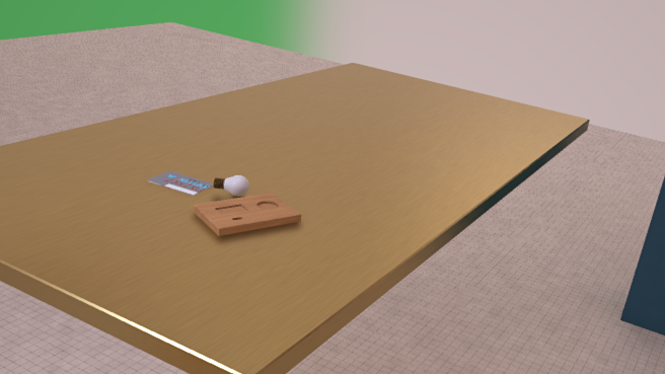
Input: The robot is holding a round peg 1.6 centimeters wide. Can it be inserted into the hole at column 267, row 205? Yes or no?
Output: yes
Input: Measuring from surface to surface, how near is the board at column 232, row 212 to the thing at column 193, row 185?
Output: 5.4 centimeters
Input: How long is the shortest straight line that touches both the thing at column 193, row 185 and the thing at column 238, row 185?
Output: 1.7 centimeters
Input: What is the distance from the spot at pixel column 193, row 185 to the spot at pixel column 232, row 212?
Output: 12.3 centimeters
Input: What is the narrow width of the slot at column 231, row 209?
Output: 2.2 centimeters
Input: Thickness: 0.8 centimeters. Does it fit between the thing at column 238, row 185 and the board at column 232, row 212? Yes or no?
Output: yes
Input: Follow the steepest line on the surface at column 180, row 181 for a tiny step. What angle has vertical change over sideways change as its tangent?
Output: 0°
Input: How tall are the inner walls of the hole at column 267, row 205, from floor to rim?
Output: 0.4 centimeters
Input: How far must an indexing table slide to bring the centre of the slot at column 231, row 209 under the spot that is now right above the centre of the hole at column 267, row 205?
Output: 5.3 centimeters
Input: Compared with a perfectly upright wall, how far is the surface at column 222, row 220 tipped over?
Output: 90°
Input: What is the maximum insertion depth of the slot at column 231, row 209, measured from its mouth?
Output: 0.3 centimeters
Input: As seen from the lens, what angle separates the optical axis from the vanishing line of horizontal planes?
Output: 22°
